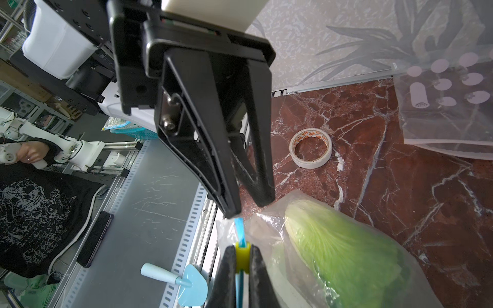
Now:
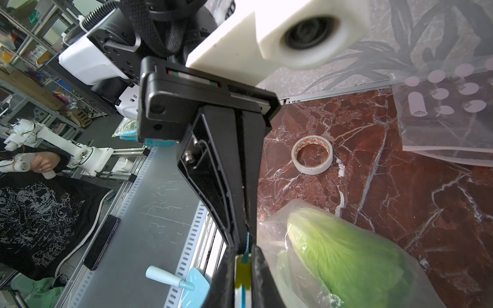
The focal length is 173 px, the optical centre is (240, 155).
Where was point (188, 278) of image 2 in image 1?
[185, 275]
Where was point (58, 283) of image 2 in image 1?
[52, 280]
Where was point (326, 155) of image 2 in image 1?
[325, 149]
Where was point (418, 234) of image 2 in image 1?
[418, 229]
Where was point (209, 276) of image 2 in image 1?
[206, 273]
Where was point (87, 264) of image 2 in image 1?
[81, 261]
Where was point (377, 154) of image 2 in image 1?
[377, 147]
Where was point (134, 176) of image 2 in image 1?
[127, 171]
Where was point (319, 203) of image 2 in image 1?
[318, 198]
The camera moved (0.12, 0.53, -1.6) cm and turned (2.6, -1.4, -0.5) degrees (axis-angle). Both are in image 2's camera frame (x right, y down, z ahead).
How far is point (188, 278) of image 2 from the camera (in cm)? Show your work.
Same point in image 1: (185, 275)
Lens distortion: small, but non-square pixels can throw off triangulation
Depth ≈ 41.3 cm
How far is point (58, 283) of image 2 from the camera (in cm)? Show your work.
Same point in image 1: (52, 280)
Lens distortion: small, but non-square pixels can throw off triangulation
Depth ≈ 73.1 cm
